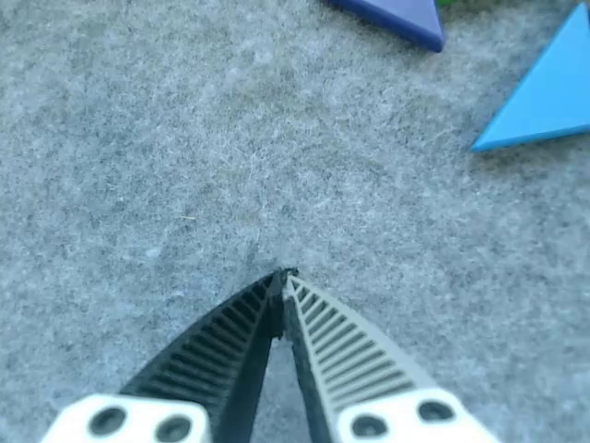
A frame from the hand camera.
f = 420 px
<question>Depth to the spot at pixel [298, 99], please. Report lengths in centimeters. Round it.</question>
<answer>14 centimeters</answer>
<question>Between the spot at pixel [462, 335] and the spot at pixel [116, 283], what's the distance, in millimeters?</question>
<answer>118 millimeters</answer>
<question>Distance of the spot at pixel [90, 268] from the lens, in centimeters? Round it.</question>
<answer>16 centimeters</answer>
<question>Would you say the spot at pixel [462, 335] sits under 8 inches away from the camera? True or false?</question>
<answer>true</answer>
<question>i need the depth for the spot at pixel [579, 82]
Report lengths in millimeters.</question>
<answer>113 millimeters</answer>
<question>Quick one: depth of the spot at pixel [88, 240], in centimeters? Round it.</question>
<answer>16 centimeters</answer>
